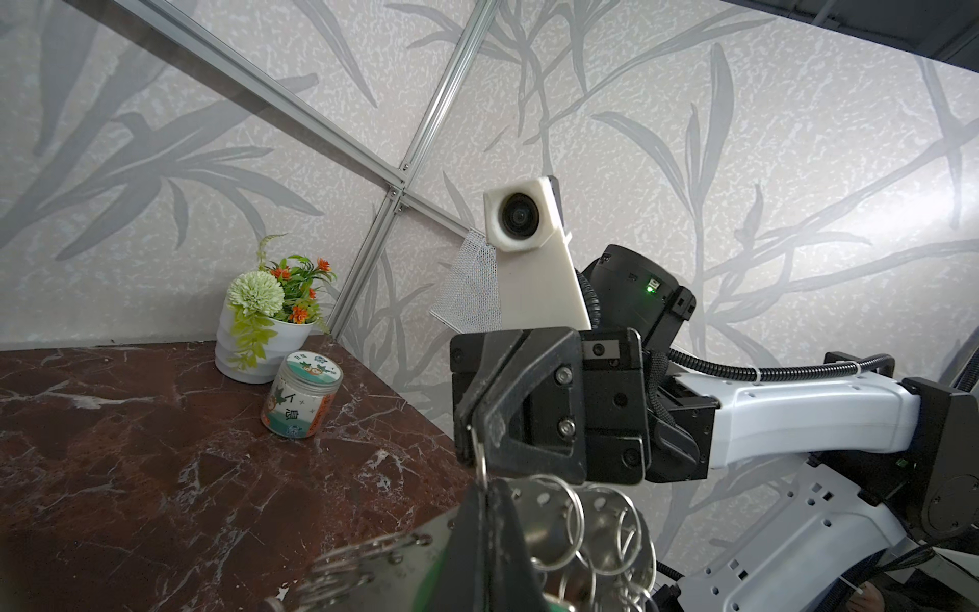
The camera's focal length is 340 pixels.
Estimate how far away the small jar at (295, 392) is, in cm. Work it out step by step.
True size: about 8.1 cm
Opposite edges: (273, 382), (328, 408)
Size in the image = sqrt((328 - 273)^2 + (408 - 382)^2) = 61 px
Depth = focal length * true size / size in the image = 340 * 8.1 / 61 = 45.1 cm
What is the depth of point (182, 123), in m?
0.451
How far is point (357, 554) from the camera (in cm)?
10.5
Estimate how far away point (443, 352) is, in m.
0.797
